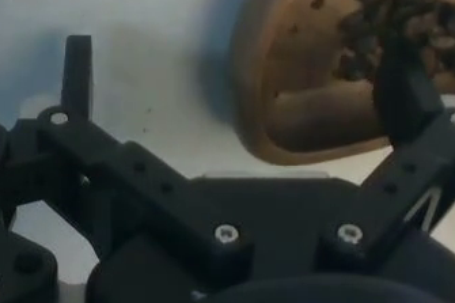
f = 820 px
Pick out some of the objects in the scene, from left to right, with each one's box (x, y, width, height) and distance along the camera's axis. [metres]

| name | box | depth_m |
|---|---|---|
| dark brown pellet | [338, 10, 30, 25] | 0.261 |
| dark brown pellet | [338, 53, 27, 29] | 0.271 |
| dark brown pellet | [352, 35, 28, 21] | 0.264 |
| dark brown pellet | [357, 54, 22, 26] | 0.269 |
| dark brown pellet | [363, 0, 30, 27] | 0.259 |
| dark brown pellet | [390, 4, 41, 23] | 0.258 |
| dark brown pellet | [403, 12, 34, 27] | 0.259 |
| dark brown pellet | [420, 49, 20, 27] | 0.267 |

